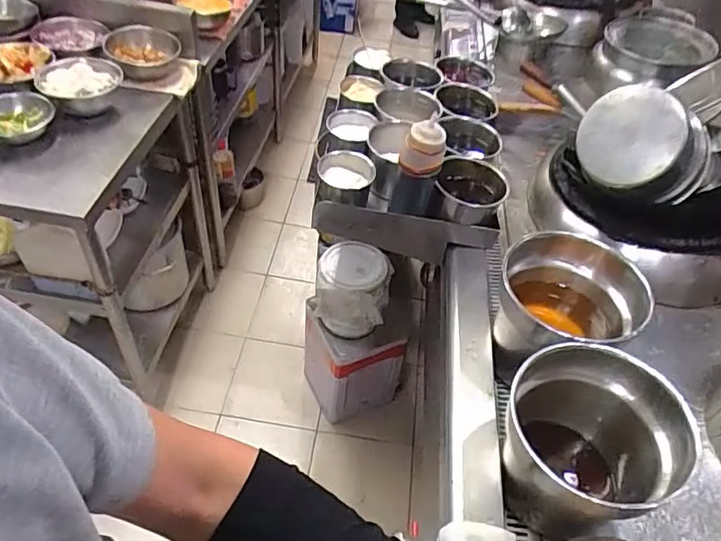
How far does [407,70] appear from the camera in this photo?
1449 millimetres

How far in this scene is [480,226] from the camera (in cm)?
108.8

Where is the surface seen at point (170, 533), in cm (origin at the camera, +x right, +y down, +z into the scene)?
(-13.7, 18.9, 38.1)

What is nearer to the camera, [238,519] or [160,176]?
[238,519]

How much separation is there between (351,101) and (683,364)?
0.900m

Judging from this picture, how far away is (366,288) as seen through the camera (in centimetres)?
136.2

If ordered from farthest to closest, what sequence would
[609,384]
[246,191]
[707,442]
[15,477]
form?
[246,191]
[707,442]
[609,384]
[15,477]

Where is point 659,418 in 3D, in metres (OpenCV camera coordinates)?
(0.419, 0.208, 0.760)

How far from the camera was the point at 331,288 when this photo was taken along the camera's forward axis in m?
1.389

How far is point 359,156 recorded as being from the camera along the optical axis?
1.128 meters

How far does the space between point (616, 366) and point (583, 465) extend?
0.208 metres

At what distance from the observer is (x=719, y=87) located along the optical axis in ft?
4.100

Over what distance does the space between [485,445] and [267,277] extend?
1.410 m

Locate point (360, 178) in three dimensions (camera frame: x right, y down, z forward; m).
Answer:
(-0.002, -0.187, 1.114)

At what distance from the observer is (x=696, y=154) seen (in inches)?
41.25

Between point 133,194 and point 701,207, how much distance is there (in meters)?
1.395

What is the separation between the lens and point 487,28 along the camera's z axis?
183.3 centimetres

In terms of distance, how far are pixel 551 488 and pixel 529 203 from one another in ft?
2.790

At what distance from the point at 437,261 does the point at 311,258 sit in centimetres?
98.7

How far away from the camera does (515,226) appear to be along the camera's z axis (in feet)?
4.256

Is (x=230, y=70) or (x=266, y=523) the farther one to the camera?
(x=230, y=70)

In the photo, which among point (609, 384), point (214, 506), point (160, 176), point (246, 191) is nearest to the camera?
point (214, 506)
